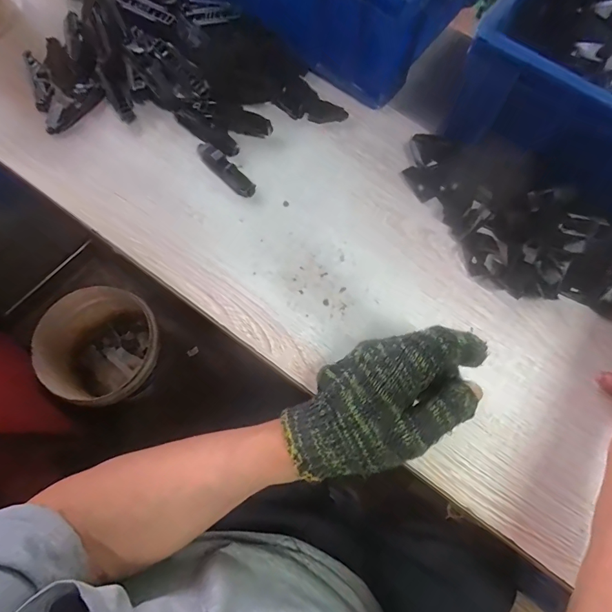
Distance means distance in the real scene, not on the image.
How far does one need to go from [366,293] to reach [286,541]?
9.97 inches

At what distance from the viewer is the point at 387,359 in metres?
0.272

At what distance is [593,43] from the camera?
35.3 centimetres

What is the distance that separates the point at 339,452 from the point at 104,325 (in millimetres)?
915

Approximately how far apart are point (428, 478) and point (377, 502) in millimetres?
315

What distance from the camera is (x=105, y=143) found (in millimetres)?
433

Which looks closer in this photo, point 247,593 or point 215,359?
point 247,593

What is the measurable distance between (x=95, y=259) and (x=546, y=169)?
1.201m

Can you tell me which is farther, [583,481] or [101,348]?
[101,348]

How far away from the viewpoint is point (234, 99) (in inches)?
16.70

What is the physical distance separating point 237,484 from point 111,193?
0.313 m

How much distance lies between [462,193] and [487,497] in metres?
0.284

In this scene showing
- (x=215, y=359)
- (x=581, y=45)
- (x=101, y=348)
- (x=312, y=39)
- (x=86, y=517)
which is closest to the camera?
(x=86, y=517)

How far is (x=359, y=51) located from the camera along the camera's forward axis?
15.86 inches

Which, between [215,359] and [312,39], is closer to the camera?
[312,39]

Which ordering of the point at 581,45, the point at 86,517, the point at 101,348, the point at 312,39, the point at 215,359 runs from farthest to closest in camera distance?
the point at 215,359 → the point at 101,348 → the point at 312,39 → the point at 581,45 → the point at 86,517

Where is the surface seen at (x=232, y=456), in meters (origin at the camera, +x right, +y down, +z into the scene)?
(-0.057, 0.117, 0.306)

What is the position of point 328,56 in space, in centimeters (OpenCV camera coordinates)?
(2.4, -27.3, 43.1)

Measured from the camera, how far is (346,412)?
278 mm

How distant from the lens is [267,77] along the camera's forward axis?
1.412 ft

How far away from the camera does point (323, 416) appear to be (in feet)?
0.960

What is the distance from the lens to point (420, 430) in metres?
0.267

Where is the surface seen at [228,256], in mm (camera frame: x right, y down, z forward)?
(-76, -49, 388)
